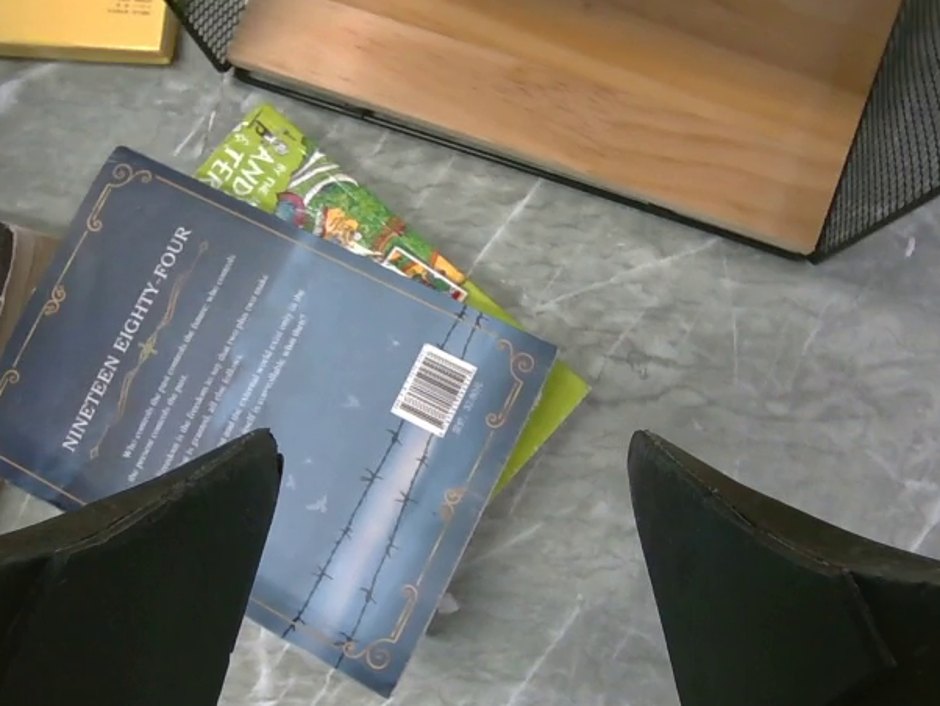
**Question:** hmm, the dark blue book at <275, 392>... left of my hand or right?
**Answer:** left

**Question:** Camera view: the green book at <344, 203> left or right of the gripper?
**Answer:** left

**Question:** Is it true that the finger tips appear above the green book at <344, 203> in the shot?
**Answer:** no

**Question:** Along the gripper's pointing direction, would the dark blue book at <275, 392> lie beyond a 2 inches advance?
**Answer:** yes

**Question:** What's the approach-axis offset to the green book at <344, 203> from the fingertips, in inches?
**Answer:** 5.9 inches

